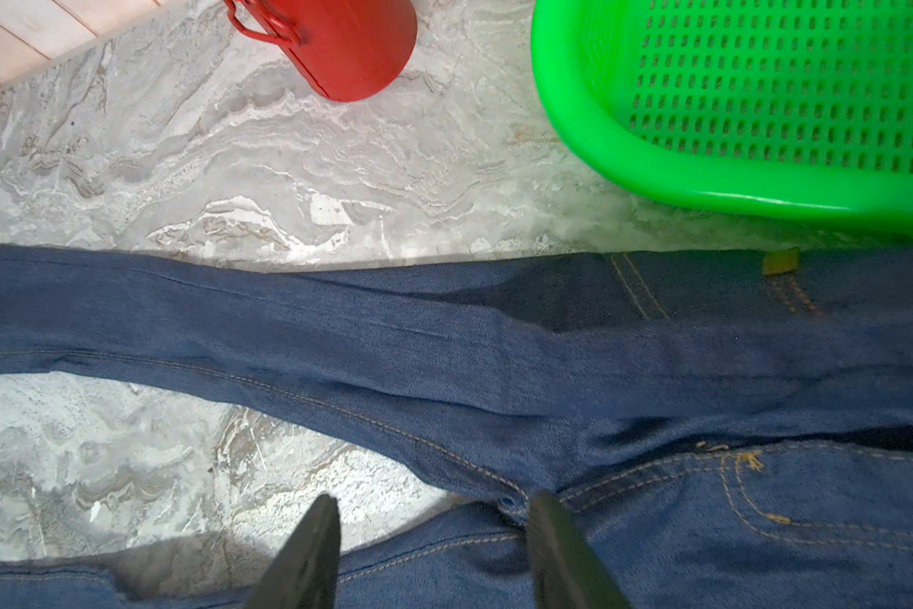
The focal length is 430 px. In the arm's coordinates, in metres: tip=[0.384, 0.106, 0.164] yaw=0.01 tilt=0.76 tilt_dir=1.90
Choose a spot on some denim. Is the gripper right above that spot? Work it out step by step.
Denim: at (799, 442)
Going straight down, the gripper lands at: (513, 446)
Offset right in the image ≈ 0.123 m
Offset up in the image ≈ 0.006 m
Image right, in the arm's axes = (cos(yaw), sin(yaw)) = (cos(0.01), sin(0.01)) = (1.000, 0.010)
Image up, in the arm's axes = (-sin(yaw), cos(yaw)) = (-0.010, 1.000)
Move = offset right * image right + offset up * image up = 0.123 * (1.000, 0.010) + 0.006 * (-0.010, 1.000) = (0.123, 0.007) m
Goal = tip + move = (0.384, 0.106) + (0.123, 0.007) = (0.507, 0.113) m
Length of the move = sqrt(0.123^2 + 0.007^2) = 0.123 m
Lined up (within 0.02 m)? 0.123 >= 0.02, so no
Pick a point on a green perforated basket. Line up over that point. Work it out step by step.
Green perforated basket: at (794, 57)
Going straight down, the gripper lands at: (513, 446)
Offset right in the image ≈ 0.157 m
Offset up in the image ≈ 0.187 m
Image right, in the arm's axes = (cos(yaw), sin(yaw)) = (cos(0.01), sin(0.01)) = (1.000, 0.010)
Image up, in the arm's axes = (-sin(yaw), cos(yaw)) = (-0.010, 1.000)
Move = offset right * image right + offset up * image up = 0.157 * (1.000, 0.010) + 0.187 * (-0.010, 1.000) = (0.155, 0.189) m
Goal = tip + move = (0.384, 0.106) + (0.155, 0.189) = (0.539, 0.295) m
Length of the move = sqrt(0.155^2 + 0.189^2) = 0.244 m
Already lined up (within 0.02 m)? 0.244 >= 0.02, so no
